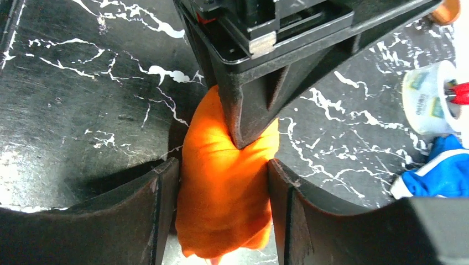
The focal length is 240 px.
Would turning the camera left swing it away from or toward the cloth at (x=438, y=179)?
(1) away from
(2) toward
(1) away from
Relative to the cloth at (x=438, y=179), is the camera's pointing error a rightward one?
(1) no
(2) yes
(1) no
